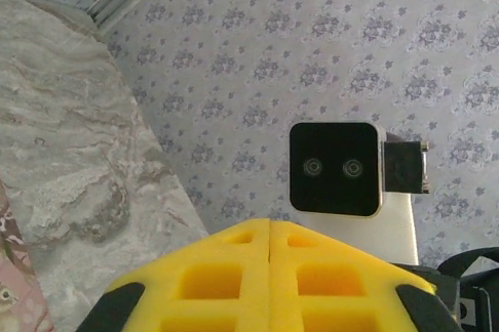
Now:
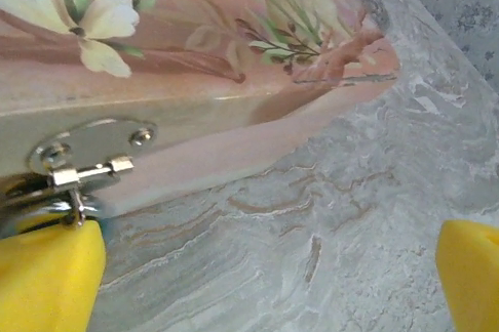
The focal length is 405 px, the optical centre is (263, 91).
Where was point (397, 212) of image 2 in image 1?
out of view
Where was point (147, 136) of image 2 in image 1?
out of view
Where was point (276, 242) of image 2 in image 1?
out of view
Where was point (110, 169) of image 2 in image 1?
out of view
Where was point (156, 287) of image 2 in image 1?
out of view
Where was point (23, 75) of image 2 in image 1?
out of view
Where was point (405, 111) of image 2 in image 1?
hidden
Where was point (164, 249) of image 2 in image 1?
out of view
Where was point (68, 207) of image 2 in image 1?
out of view
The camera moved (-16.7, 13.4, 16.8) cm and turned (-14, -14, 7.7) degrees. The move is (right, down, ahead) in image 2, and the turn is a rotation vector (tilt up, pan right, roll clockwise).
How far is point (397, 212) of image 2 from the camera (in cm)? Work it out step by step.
Match in image 1: out of view, so can't triangulate
Depth by eye ≈ 24.9 cm
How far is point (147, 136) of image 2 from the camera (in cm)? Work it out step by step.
Match in image 1: out of view, so can't triangulate
Depth by eye ≈ 8.0 cm
